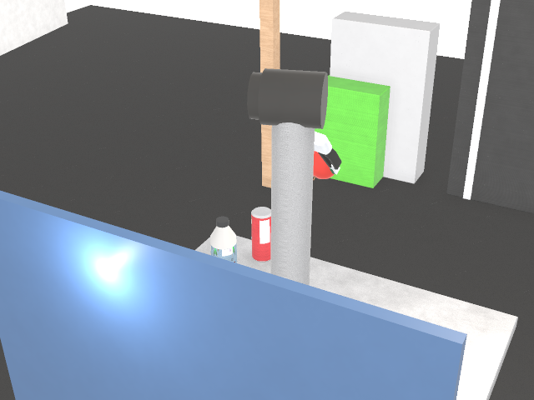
Prompt: If you measured straight from the can at x=261, y=233 to point x=264, y=132 with a ruler, what would you get? No need to be exact.
Response: 2.1 meters.

Prompt: Identify whichever of point x=494, y=20 and the can at x=261, y=233 lies farther from the camera.
Response: Point x=494, y=20.

Prompt: I'm trying to tell which is farther from the camera, point x=264, y=132 or point x=235, y=250.
Response: Point x=264, y=132.

Prompt: So how far away from us is point x=204, y=150 in this picture? No need to be exact.
Response: 4.3 meters.

Prompt: Depth of point x=294, y=105 from the viewer? No need to be exact.
Response: 1.0 meters.

Prompt: what depth is point x=266, y=123 at
No need to be exact.
Response: 1.1 meters.

Prompt: For this image, determine the depth of point x=223, y=237. No need to be exact.
Response: 1.7 meters.

